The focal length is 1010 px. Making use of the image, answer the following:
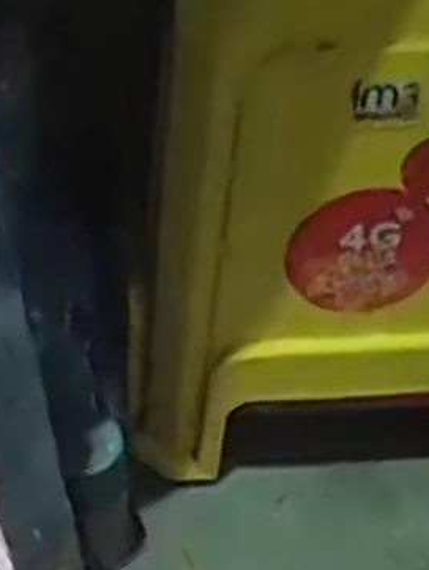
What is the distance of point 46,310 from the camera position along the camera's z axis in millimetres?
839

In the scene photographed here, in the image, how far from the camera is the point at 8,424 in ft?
1.957

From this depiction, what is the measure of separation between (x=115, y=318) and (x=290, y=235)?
0.217 meters

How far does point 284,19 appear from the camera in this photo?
0.622 m

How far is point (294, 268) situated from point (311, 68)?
166mm

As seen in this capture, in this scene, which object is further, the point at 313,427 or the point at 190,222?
the point at 313,427

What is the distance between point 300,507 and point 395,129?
0.365m

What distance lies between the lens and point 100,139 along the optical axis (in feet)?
2.950

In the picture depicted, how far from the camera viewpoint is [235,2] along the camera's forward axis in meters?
0.629

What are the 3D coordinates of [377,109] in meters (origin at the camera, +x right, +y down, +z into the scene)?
(0.104, -0.111, 0.666)

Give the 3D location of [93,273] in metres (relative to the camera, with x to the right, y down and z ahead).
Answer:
(-0.105, -0.010, 0.878)

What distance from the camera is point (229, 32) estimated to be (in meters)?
0.641

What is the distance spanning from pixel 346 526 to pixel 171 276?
0.282 meters

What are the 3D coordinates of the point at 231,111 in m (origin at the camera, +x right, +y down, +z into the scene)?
(0.010, -0.111, 0.667)

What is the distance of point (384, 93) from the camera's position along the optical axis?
2.174ft

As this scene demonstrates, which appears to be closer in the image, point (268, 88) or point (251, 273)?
point (268, 88)

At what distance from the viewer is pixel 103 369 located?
86.9cm

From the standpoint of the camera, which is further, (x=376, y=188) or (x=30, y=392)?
(x=376, y=188)

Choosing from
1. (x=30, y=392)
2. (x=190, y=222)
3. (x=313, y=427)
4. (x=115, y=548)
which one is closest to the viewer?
(x=30, y=392)

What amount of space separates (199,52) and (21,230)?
0.829 ft

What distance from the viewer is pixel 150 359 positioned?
846mm

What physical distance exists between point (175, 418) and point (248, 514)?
117 millimetres

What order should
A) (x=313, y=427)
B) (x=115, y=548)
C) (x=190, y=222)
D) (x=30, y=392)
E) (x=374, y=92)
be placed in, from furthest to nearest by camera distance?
(x=313, y=427) > (x=115, y=548) > (x=190, y=222) > (x=374, y=92) > (x=30, y=392)
